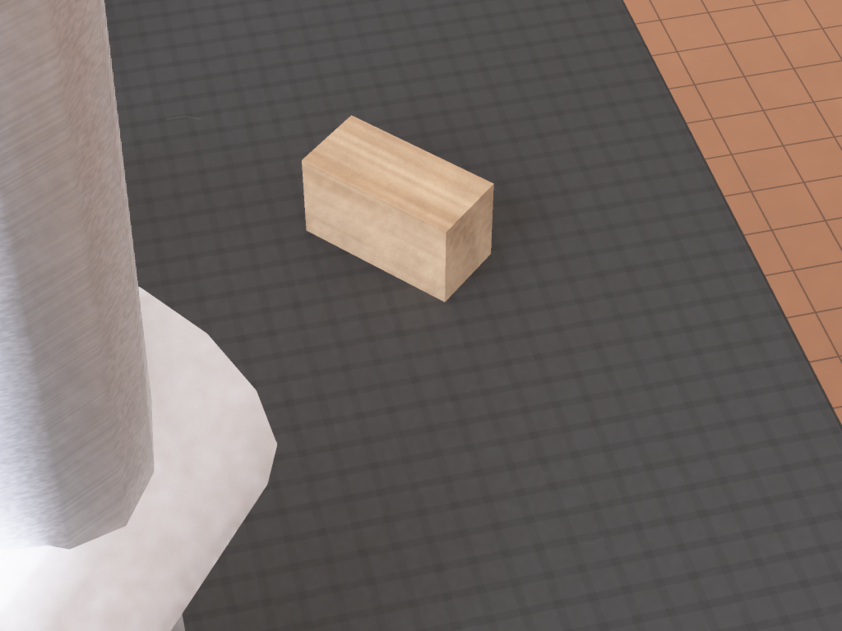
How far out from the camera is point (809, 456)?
573 mm

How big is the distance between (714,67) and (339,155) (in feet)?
4.655

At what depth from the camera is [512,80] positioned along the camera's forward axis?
0.698 m

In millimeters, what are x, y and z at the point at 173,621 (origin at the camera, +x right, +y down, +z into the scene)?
(-51, 64, 369)

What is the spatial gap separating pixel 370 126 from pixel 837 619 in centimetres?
23.3

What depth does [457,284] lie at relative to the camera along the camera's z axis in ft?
2.038

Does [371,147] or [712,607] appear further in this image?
[371,147]

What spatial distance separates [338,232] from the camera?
0.631m

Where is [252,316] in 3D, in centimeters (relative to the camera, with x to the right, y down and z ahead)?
(-5.8, 0.0, 61.4)

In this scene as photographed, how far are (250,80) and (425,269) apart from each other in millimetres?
133

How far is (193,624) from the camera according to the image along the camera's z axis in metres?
0.531

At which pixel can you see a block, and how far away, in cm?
[398, 207], 60.1 cm

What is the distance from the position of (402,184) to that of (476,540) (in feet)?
0.427

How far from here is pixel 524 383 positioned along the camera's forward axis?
59.4 cm

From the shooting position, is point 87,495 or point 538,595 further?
point 538,595

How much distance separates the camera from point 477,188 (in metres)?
0.607

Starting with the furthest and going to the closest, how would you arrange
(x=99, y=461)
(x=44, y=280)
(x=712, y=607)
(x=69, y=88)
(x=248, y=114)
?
(x=248, y=114) > (x=712, y=607) > (x=99, y=461) > (x=44, y=280) > (x=69, y=88)

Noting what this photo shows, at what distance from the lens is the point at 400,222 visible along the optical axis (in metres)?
0.605
